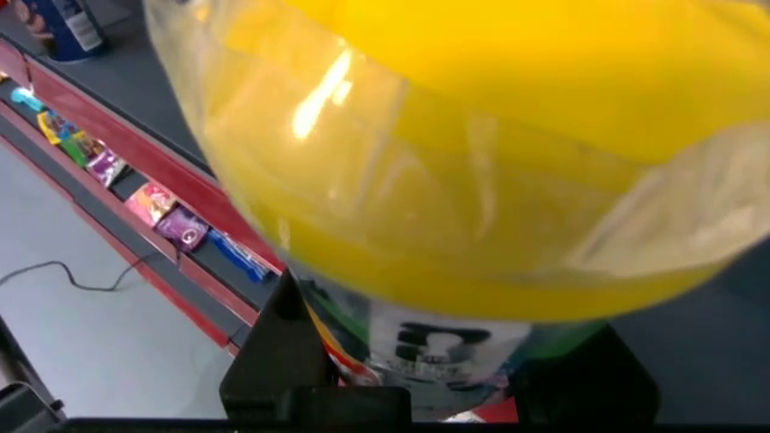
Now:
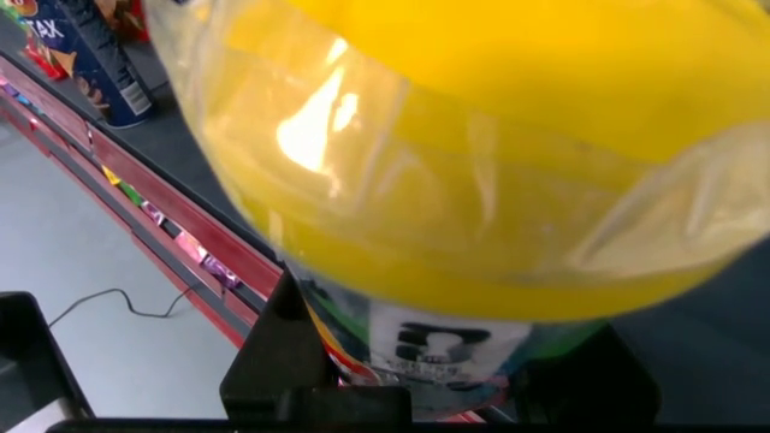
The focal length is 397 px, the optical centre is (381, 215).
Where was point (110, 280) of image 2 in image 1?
[47, 251]
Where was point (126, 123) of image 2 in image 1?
[73, 58]
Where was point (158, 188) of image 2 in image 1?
[113, 126]
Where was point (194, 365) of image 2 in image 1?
[144, 338]
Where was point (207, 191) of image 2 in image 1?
[168, 129]
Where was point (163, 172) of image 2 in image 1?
[117, 110]
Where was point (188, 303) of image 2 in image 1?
[138, 276]
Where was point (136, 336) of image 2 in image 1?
[79, 310]
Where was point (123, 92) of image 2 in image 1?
[69, 21]
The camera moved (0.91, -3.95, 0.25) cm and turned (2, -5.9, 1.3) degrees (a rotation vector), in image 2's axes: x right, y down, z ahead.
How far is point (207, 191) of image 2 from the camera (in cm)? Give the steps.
Match in image 1: (168, 129)
Lens distortion: small
Without the rotation = (168, 129) rotated by (-2, 5.9, -1.3) degrees = (218, 151)
Disparity in y = 151 - 191 = -40 px
Pixels from centre = 151 - 215 = -64 px
Depth = (focal length · move down - pixels from centre · move ahead) / disparity = (397 · (-3.95) - (-64) · 0.25) / (-40) = (-1568.15 - (-16)) / (-40) = -1552.15 / (-40) = 38.8 cm
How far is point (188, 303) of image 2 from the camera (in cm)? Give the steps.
Match in image 1: (138, 276)
Lens distortion: small
Without the rotation = (138, 276) rotated by (-2, 5.9, -1.3) degrees = (191, 291)
Disparity in y = 291 - 303 = -12 px
Pixels from centre = 291 - 215 = 76 px
Depth = (focal length · move down - pixels from centre · move ahead) / disparity = (397 · (-3.95) - 76 · 0.25) / (-12) = (-1568.15 - 19) / (-12) = -1587.15 / (-12) = 132.3 cm
